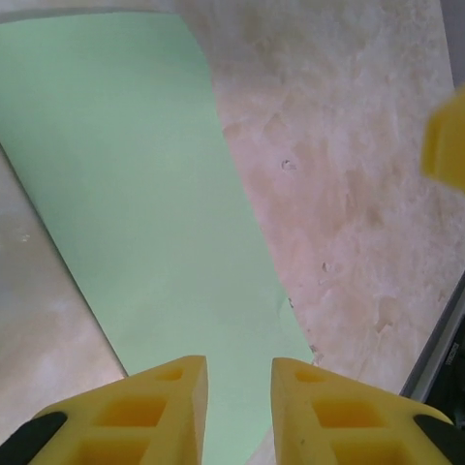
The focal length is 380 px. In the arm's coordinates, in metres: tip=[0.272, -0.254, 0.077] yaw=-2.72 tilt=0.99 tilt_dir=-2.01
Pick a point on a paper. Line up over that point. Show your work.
Paper: pixel (137, 194)
Spot straight below the gripper: (103, 344)
Offset right in the image ~ 0.010 m
Offset up in the image ~ 0.057 m
Image right, in the arm's axes = (cos(yaw), sin(yaw)) = (cos(-2.72), sin(-2.72)) = (-0.912, -0.409)
Image up, in the arm's axes = (-sin(yaw), cos(yaw)) = (0.409, -0.912)
Move = offset right * image right + offset up * image up = 0.010 * (-0.912, -0.409) + 0.057 * (0.409, -0.912) = (0.014, -0.056) m
Target = tip + move = (0.272, -0.254) + (0.014, -0.056) = (0.286, -0.310) m
Distance to move = sqrt(0.014**2 + (-0.056)**2) = 0.058 m
Lined up already (within 0.02 m)? 0.058 >= 0.02, so no
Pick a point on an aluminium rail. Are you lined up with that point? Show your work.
Aluminium rail: pixel (447, 340)
Spot straight below the gripper: (103, 344)
Offset right in the image ~ 0.406 m
Offset up in the image ~ -0.041 m
Image right, in the arm's axes = (cos(yaw), sin(yaw)) = (cos(-2.72), sin(-2.72)) = (-0.912, -0.409)
Image up, in the arm's axes = (-sin(yaw), cos(yaw)) = (0.409, -0.912)
Move = offset right * image right + offset up * image up = 0.406 * (-0.912, -0.409) + (-0.041) * (0.409, -0.912) = (-0.387, -0.129) m
Target = tip + move = (0.272, -0.254) + (-0.387, -0.129) = (-0.115, -0.383) m
Distance to move = sqrt((-0.387)**2 + (-0.129)**2) = 0.408 m
Lined up (within 0.02 m)? 0.408 >= 0.02, so no
